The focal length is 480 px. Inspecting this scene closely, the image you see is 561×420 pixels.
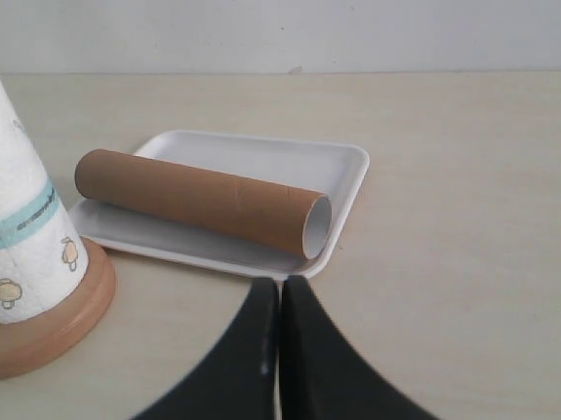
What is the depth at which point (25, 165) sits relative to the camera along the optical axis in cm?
31.0

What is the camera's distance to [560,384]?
0.285m

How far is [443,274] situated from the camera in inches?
14.25

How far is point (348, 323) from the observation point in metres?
0.339

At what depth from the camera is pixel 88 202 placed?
1.591ft

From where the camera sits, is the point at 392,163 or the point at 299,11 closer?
the point at 392,163

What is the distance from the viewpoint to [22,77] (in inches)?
34.21

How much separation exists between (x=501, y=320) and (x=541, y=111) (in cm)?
30.5

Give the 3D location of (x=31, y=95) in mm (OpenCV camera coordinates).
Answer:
(-406, -187, 785)

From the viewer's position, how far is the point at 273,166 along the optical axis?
0.506 metres

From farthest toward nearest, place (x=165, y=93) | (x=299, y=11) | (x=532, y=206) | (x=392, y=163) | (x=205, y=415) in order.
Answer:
(x=165, y=93) → (x=299, y=11) → (x=392, y=163) → (x=532, y=206) → (x=205, y=415)

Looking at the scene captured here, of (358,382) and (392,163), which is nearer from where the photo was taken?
(358,382)

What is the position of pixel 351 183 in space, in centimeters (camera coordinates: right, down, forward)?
(6.8, -2.5, 45.4)

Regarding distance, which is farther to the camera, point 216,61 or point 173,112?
point 216,61

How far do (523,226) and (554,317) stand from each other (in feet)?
0.298

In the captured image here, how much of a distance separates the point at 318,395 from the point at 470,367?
0.869 feet

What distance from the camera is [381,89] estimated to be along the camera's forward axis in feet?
2.059

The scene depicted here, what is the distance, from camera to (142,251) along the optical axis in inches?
16.68

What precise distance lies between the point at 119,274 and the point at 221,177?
119mm

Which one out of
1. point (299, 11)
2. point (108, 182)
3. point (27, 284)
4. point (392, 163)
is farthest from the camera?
point (299, 11)

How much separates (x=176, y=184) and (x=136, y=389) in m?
0.162

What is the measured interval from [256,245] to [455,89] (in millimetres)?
354

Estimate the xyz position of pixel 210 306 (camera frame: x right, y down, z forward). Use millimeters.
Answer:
(-53, 73, 369)
